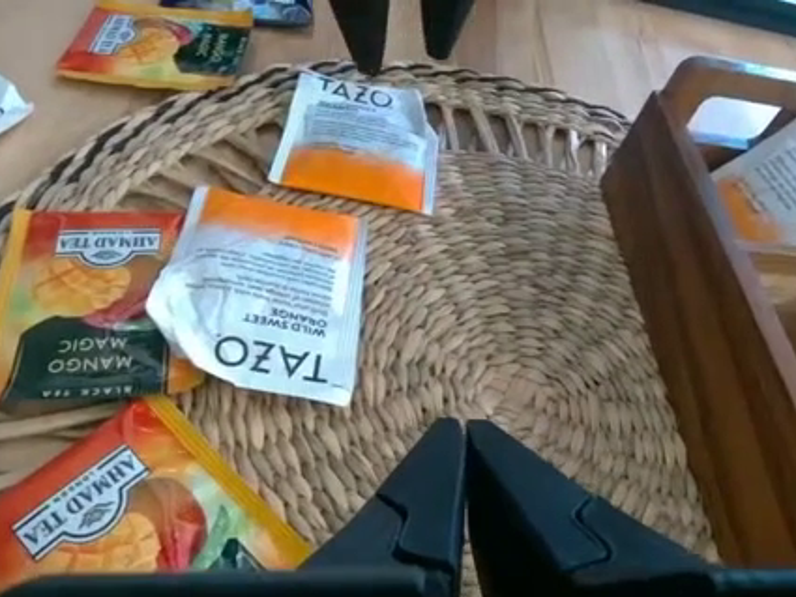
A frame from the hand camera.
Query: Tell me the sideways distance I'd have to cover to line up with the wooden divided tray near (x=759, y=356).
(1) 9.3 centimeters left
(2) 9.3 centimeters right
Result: (2) 9.3 centimeters right
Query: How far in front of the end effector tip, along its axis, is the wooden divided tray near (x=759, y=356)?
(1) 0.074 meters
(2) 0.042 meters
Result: (1) 0.074 meters
